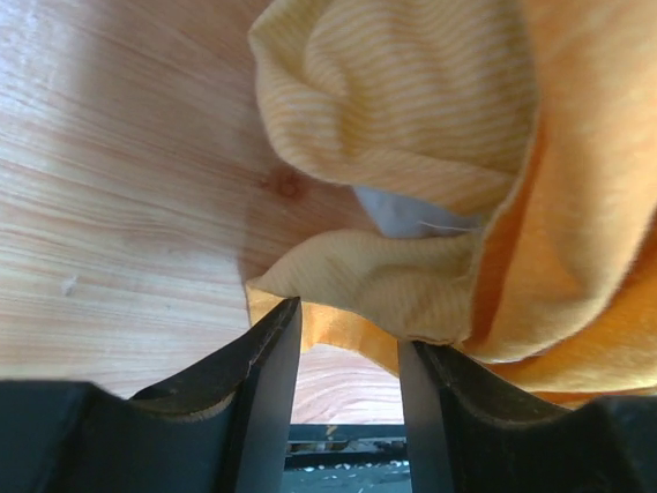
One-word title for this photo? Fabric
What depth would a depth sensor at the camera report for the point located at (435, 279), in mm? 114 millimeters
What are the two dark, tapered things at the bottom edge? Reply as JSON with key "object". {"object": "gripper fingers"}
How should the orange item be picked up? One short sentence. Pinch a raised fold of the cloth gently and lift it slowly.
